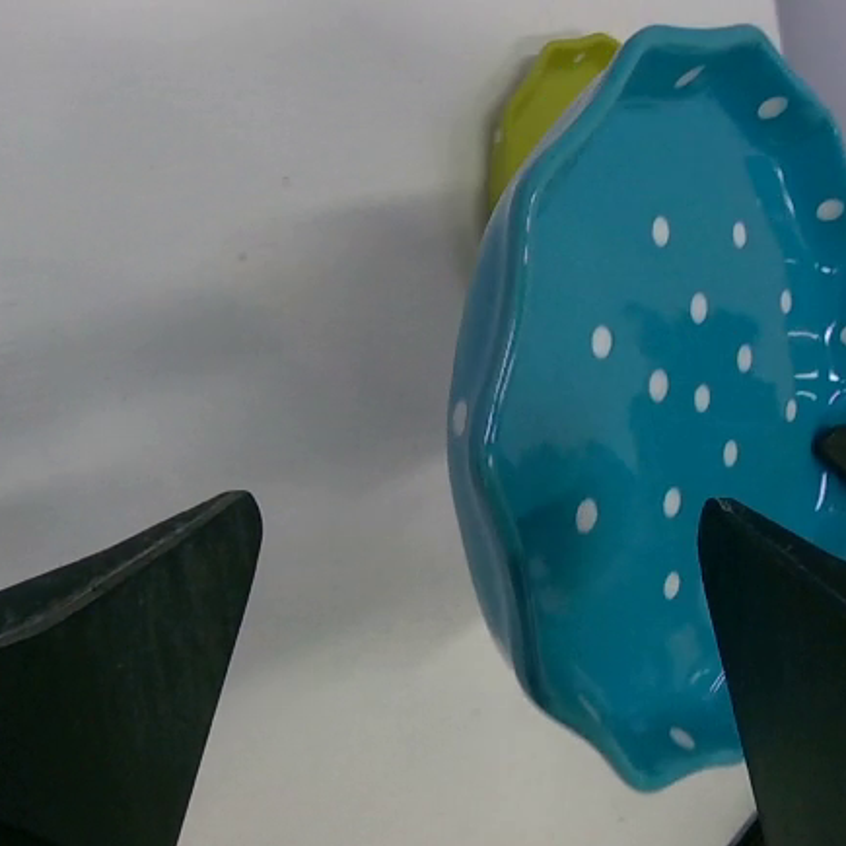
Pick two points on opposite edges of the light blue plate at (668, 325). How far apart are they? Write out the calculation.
Actual size ~ 17.2 cm
Edges: (667, 28), (667, 782)
Apparent size = 782 - 28 = 754 px
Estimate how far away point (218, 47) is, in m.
0.290
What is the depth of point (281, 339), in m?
0.307
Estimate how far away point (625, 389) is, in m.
0.186
